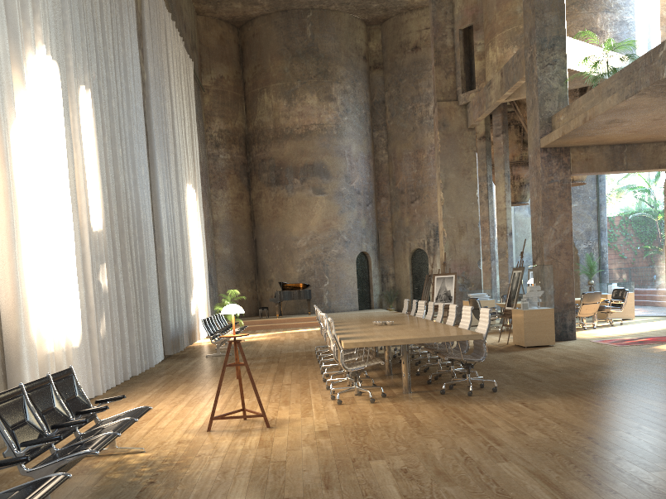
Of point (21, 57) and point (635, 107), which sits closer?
point (21, 57)

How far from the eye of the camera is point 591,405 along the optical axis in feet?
24.2

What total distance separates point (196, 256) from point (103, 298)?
10.3 metres

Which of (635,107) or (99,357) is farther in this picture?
(635,107)

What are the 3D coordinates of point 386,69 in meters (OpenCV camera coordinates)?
(2.14, -7.02, 29.96)

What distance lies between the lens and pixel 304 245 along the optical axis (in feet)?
91.3

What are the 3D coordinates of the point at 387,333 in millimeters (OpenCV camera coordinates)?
(699, 1068, 9240)

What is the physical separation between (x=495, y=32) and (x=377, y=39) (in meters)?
11.8

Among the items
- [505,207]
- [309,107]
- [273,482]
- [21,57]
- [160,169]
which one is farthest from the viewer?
[309,107]

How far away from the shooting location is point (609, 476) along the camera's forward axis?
15.7 ft

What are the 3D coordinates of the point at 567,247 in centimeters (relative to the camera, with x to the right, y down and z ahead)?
(470, -3, 1461)

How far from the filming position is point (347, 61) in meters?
28.7

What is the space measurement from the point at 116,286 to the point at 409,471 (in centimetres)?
762

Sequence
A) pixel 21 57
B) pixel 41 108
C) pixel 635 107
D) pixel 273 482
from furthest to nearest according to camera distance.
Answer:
pixel 635 107 > pixel 41 108 > pixel 21 57 > pixel 273 482

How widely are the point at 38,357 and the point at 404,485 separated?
16.0ft

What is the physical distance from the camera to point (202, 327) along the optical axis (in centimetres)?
2083

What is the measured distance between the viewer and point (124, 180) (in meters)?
13.0

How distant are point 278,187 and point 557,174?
15.1m

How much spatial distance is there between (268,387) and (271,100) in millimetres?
19633

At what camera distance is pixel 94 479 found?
18.4 feet

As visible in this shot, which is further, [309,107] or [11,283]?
[309,107]

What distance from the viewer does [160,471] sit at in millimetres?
5753

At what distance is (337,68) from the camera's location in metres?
28.4
